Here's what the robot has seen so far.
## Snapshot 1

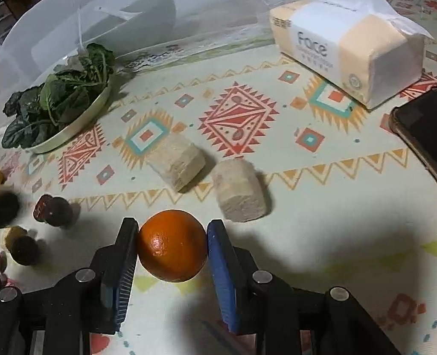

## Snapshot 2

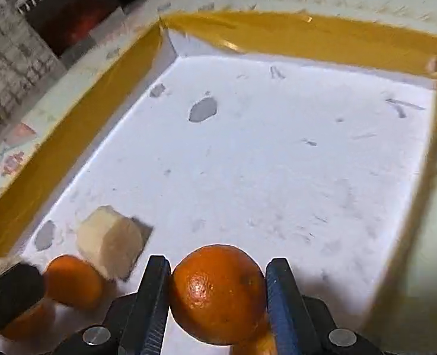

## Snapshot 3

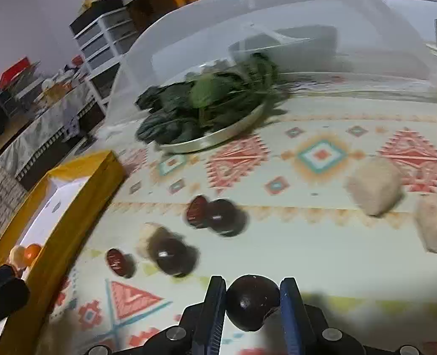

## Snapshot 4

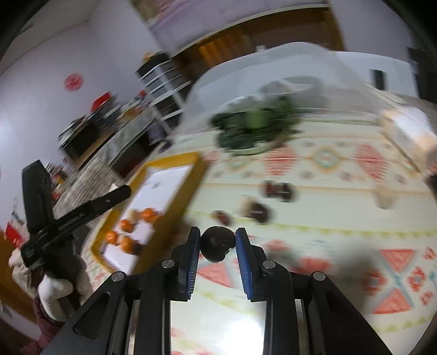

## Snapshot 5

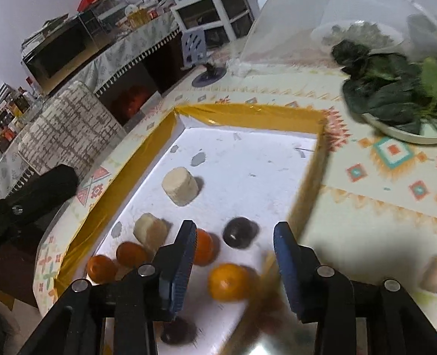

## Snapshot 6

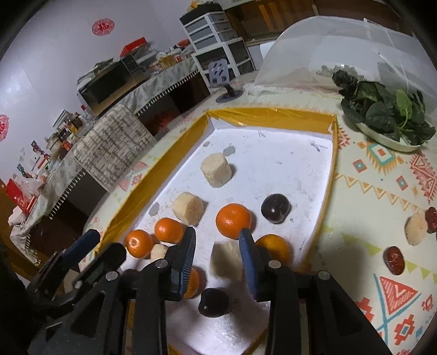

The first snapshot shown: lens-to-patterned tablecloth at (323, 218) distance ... 15.0 cm
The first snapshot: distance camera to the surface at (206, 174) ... 19.9 cm
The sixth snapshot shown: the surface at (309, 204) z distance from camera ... 15.5 cm
